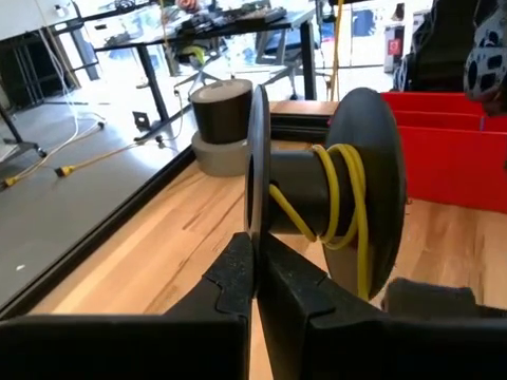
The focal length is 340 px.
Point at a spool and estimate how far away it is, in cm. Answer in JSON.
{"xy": [222, 100], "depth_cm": 51.3}
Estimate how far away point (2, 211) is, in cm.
229.5
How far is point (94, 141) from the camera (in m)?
2.967
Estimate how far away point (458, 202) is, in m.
0.401
